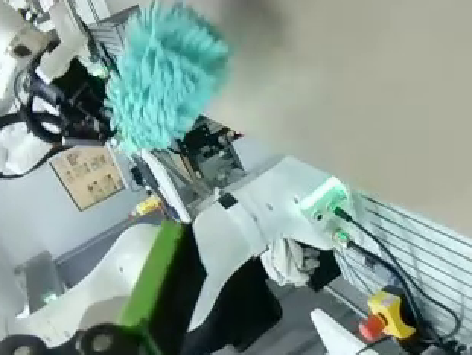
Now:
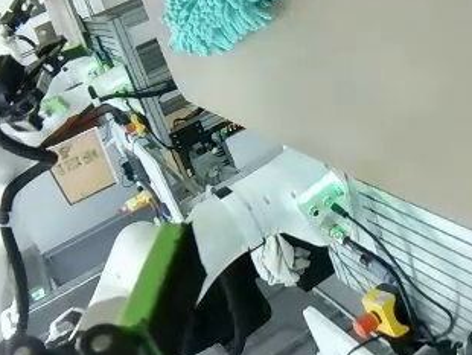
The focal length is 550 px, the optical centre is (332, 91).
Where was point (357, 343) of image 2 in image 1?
[364, 345]
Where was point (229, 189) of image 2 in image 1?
[232, 196]
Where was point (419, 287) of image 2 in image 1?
[423, 289]
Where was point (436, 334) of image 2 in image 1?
[442, 335]
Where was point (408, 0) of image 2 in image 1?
[393, 13]
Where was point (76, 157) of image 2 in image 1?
[85, 164]
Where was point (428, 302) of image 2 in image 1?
[433, 304]
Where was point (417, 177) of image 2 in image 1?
[411, 186]
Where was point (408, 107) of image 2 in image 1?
[399, 118]
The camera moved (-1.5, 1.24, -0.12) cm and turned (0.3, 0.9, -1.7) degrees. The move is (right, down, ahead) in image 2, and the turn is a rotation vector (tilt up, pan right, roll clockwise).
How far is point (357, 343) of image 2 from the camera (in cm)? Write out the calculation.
Same point in image 1: (364, 345)
Lens distortion: too large to triangulate
Depth ≈ 97.7 cm
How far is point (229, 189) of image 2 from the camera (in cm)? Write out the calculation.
Same point in image 1: (232, 196)
Lens distortion: small
With the camera's turn undone = (232, 196) rotated by (-0.3, -0.9, 1.7) degrees = (220, 196)
Shift in x = 220 - 229 = -9 px, too small to triangulate
Depth ≈ 89.4 cm
